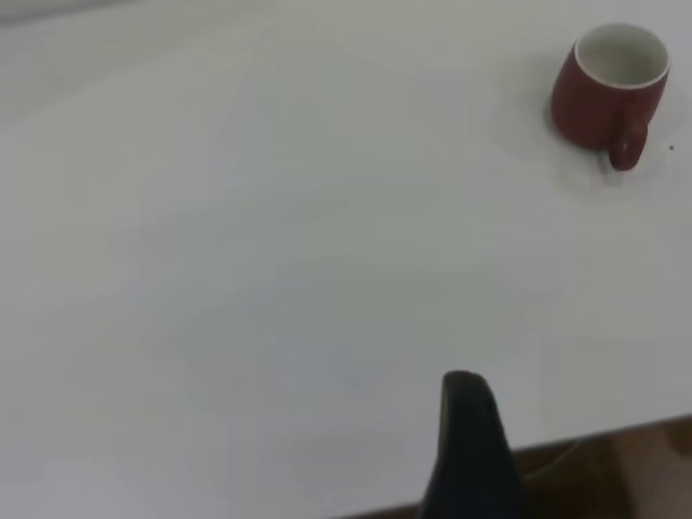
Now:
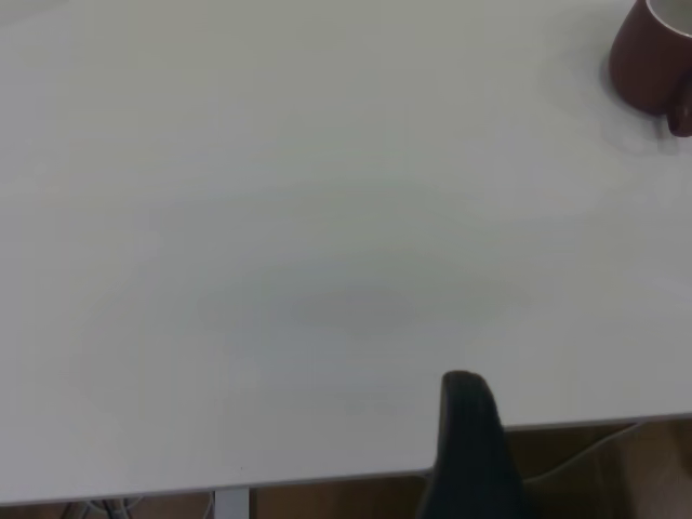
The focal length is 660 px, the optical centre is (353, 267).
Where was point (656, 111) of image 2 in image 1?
[598, 147]
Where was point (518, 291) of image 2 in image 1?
[492, 328]
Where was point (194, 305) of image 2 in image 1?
[201, 374]
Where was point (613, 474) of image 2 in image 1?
[608, 462]
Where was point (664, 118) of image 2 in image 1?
[605, 153]
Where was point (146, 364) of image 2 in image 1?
[164, 435]
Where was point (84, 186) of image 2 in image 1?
[86, 273]
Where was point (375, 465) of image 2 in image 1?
[382, 504]
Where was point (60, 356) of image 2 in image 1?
[84, 436]
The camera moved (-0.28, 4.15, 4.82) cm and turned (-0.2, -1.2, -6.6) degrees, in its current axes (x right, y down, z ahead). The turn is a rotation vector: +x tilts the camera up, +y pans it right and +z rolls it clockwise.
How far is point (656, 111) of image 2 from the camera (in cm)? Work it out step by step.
Same point in image 1: (598, 147)
Lens distortion: small
Corrected for the turn = (598, 147) rotated by (0.2, 1.2, 6.6) degrees = (626, 174)
Shift in y = 174 - 111 = 63 px
Pixels from centre = 174 - 267 = -93 px
Depth = (focal length · move down - pixels from centre · move ahead) / shift = (660 · 4.15 - (-93) · 4.82) / 63 = (2739 - (-448.26)) / 63 = 3187.26 / 63 = 50.6 cm
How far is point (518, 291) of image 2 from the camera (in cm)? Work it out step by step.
Same point in image 1: (492, 328)
Lens distortion: small
Corrected for the turn = (492, 328) rotated by (0.2, 1.2, 6.6) degrees = (499, 342)
Shift in y = 342 - 291 = 51 px
Pixels from centre = 342 - 267 = 75 px
Depth = (focal length · move down - pixels from centre · move ahead) / shift = (660 · 4.15 - 75 · 4.82) / 51 = (2739 - 361.5) / 51 = 2377.5 / 51 = 46.6 cm
